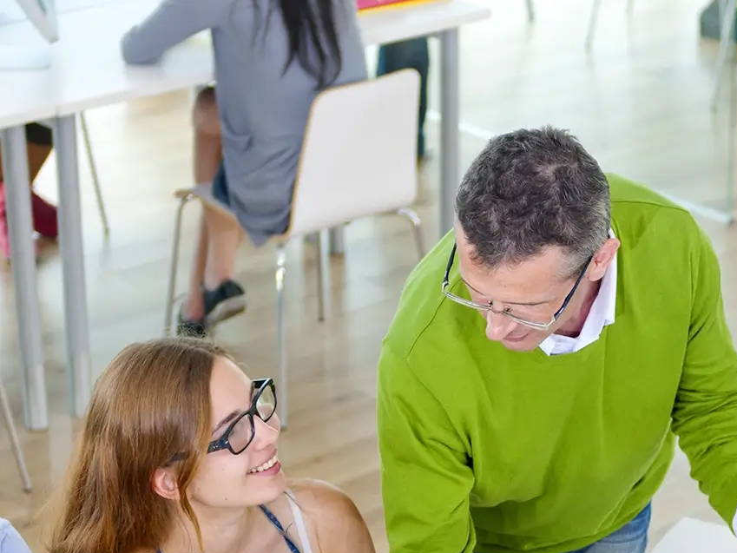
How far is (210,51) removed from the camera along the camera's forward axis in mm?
4940

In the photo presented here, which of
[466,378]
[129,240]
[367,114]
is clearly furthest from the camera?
[129,240]

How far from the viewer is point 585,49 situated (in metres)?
6.16

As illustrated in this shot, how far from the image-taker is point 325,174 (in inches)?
179

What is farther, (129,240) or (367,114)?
(129,240)

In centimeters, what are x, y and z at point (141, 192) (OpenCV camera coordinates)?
(-69, -26, 608)

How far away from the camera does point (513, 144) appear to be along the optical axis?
219 centimetres

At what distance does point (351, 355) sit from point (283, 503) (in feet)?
7.84

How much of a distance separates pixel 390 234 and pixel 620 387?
3215 millimetres

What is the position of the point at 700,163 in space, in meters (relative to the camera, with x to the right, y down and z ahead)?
(1.02, -0.35, 5.87)

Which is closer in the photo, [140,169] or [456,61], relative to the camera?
[456,61]

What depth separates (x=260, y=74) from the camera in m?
4.66

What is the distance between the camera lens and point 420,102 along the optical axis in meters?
5.83

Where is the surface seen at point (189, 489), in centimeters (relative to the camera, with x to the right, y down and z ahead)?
(-22, 27, 247)

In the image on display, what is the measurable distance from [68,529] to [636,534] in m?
0.85

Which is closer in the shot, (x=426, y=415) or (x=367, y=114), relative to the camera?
(x=426, y=415)

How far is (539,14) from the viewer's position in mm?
6239

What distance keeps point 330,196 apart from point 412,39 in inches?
49.0

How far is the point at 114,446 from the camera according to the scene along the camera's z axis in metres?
2.47

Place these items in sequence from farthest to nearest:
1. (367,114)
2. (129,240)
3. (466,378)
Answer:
(129,240) > (367,114) > (466,378)

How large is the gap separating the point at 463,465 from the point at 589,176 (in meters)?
0.45

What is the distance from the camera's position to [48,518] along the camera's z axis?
2.56m

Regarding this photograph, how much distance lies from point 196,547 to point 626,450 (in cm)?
59
